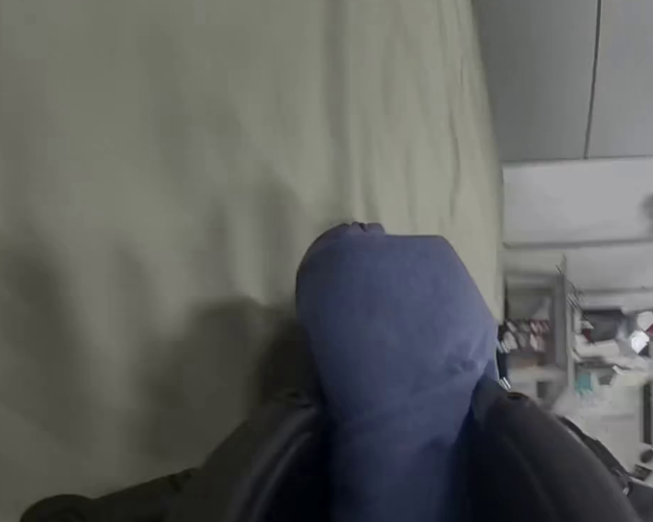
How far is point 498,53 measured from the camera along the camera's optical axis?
1.356 metres

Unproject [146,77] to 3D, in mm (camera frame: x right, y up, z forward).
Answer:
(-48, 44, 89)

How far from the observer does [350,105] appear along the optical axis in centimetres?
19.0

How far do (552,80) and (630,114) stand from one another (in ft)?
1.537

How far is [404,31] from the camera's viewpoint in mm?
254

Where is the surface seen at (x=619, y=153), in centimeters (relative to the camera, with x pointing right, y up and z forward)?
(151.1, 53.5, 164.3)

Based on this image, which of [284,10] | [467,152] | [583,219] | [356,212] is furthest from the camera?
[583,219]

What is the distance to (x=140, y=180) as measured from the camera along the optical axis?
0.094 metres

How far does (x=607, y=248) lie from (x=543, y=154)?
0.885 meters

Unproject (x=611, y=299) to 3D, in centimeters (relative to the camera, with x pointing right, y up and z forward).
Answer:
(181.7, -30.8, 214.6)

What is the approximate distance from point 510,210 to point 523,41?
1427 mm

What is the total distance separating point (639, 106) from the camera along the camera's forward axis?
52.60 inches

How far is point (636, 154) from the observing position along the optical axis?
1.608m

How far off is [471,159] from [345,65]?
1.334 ft

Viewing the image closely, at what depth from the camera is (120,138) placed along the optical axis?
87 mm

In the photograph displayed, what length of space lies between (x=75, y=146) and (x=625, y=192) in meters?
2.964

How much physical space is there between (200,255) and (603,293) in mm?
2786

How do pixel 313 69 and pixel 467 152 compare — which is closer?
pixel 313 69

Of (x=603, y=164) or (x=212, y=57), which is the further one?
(x=603, y=164)

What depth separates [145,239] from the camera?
9.7 cm

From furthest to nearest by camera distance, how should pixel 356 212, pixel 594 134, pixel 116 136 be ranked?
pixel 594 134 → pixel 356 212 → pixel 116 136

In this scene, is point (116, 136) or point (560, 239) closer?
point (116, 136)

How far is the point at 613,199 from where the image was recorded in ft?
7.177
